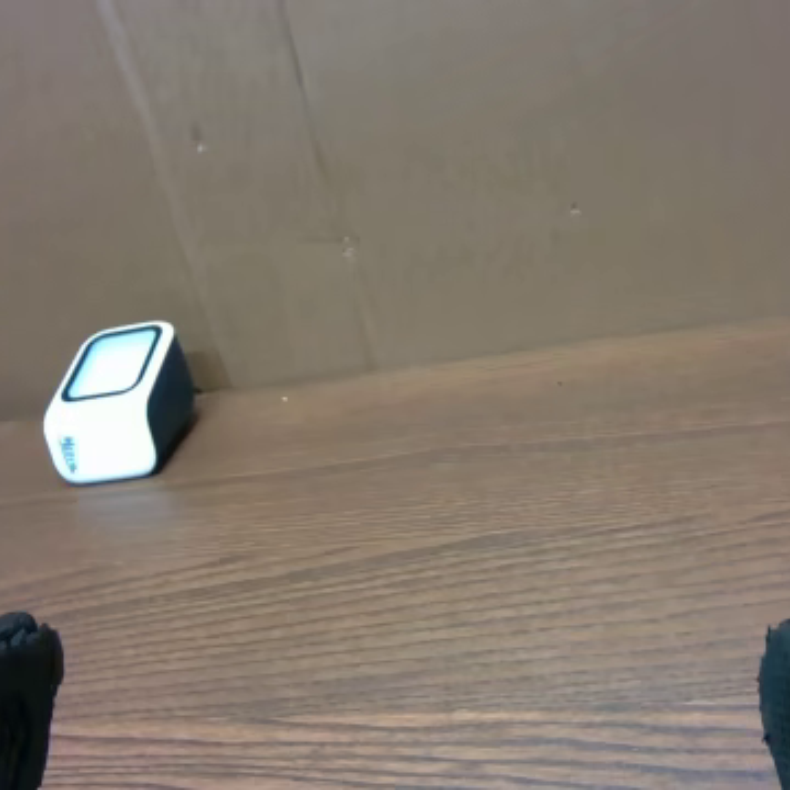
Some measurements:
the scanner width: 0.120 m
